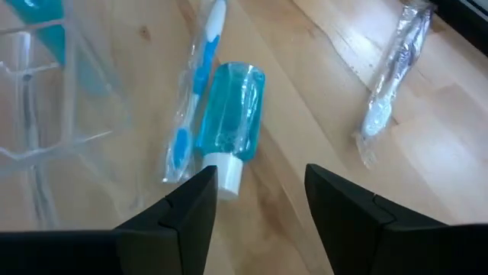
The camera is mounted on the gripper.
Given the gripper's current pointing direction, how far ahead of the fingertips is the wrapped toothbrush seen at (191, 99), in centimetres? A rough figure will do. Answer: About 7 cm, forward only.
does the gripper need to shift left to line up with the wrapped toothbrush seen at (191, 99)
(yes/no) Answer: Yes
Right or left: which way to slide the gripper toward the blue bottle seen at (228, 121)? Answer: Confirmed: left.
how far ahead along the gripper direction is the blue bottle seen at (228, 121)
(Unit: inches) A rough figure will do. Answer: 2 in ahead.
